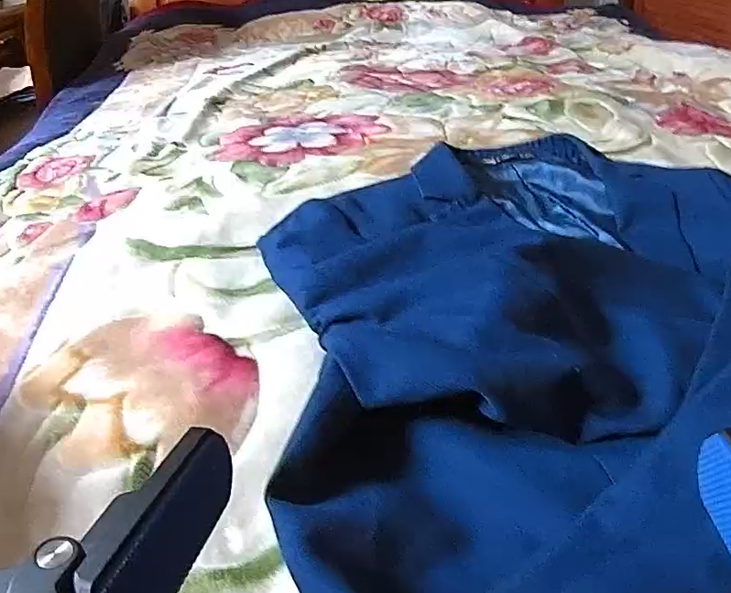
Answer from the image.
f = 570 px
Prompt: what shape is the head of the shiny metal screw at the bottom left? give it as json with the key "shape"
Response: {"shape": "round"}

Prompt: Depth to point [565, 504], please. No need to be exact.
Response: 202 millimeters

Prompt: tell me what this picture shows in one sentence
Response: a dark blue garment that looks like a jacket lies crumpled on a bed with a flowery cover, with parts of a gripper at the bottom left and right edges.

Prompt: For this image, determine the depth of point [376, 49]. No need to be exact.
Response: 1128 millimeters

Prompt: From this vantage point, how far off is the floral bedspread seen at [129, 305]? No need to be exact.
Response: 362 millimeters

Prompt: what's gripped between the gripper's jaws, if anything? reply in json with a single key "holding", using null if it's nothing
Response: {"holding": null}

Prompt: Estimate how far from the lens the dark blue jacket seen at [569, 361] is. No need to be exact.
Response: 237 millimeters

